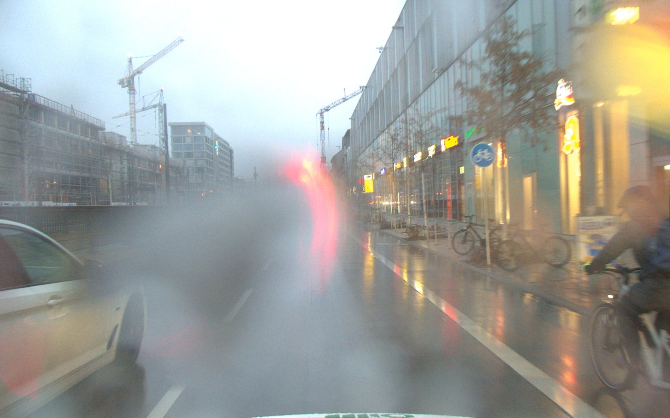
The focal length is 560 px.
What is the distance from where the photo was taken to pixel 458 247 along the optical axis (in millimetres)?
13942

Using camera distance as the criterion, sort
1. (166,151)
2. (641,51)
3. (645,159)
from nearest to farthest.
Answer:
(641,51) → (645,159) → (166,151)

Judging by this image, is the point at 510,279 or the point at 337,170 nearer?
the point at 510,279

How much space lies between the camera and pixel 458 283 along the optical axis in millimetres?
13945

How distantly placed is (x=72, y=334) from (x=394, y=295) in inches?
1532

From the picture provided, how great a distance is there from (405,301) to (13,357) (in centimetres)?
3968

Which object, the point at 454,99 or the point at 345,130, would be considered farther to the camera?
the point at 345,130

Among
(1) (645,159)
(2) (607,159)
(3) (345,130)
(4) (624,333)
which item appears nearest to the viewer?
(4) (624,333)

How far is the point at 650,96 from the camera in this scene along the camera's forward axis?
358 inches

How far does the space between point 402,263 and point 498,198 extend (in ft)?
94.1

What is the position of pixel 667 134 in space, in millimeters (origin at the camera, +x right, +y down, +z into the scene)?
(7823, -1631, 13500)

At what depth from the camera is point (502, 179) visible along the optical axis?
13.8 meters

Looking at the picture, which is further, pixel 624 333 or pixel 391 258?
pixel 391 258

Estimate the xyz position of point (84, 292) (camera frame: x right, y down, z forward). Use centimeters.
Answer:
(-201, 65, 443)

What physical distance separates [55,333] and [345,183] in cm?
3887

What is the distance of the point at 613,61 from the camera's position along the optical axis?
912 cm

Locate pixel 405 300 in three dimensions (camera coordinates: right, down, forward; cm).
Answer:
(483, 670, 4192)

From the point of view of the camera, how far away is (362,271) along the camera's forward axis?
42476 mm

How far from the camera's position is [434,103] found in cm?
1401

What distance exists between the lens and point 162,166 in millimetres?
44082

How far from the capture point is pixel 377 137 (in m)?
42.2

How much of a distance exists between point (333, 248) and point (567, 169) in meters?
33.6

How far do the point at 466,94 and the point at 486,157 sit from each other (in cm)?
156
